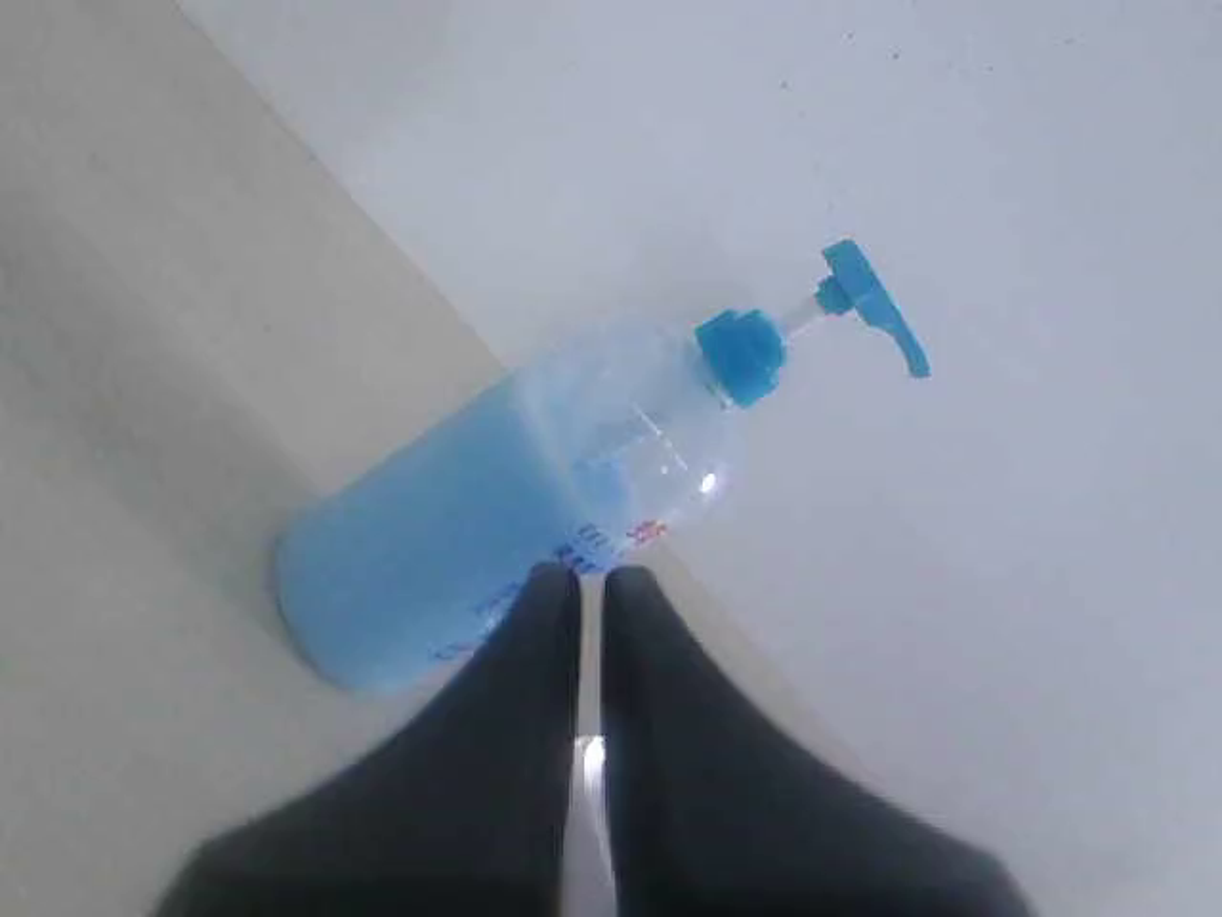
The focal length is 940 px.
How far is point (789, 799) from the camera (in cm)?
6.5
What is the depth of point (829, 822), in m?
0.062
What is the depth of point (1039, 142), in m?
0.561
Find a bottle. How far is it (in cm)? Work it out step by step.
Position in the image: (501, 516)
Edge pixels: (288, 634), (877, 278)
Apparent span = √((877 − 288)² + (634 − 278)²) = 688 px
Actual span ≈ 26.7 cm
Distance from the camera = focal length × actual span ÷ apparent span = 940 × 26.7 ÷ 688 = 36.5 cm
